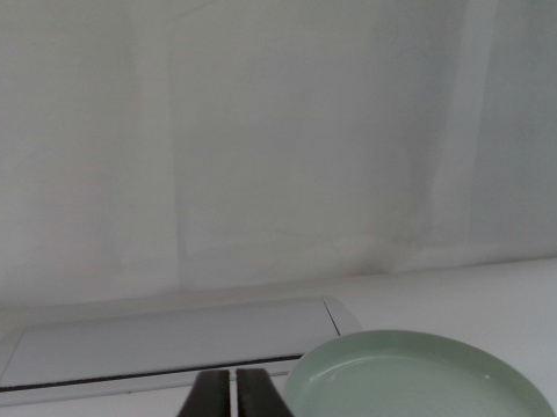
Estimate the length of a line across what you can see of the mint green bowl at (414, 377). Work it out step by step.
Physical span ≈ 17.5 cm
Edges: (290, 373), (521, 373)
Apparent span = 521 − 290 = 231 px
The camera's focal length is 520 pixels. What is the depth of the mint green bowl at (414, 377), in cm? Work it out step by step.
Distance from the camera = focal length × physical span ÷ apparent span = 520 × 17.5 ÷ 231 = 39.4 cm
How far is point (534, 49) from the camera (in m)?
0.534
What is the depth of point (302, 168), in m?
0.553
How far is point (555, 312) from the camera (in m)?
0.517
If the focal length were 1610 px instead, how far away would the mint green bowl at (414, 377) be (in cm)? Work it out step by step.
Distance from the camera = focal length × physical span ÷ apparent span = 1610 × 17.5 ÷ 231 = 122.0 cm
